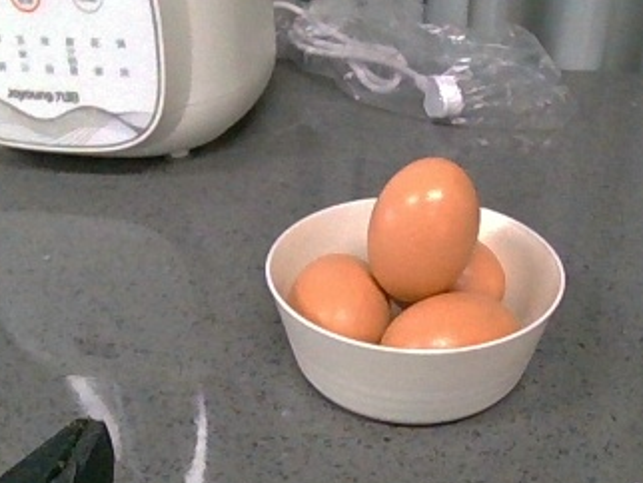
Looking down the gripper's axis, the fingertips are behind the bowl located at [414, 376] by 0.147 m.
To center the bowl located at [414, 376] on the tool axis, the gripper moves 0.012 m right and 0.105 m down.
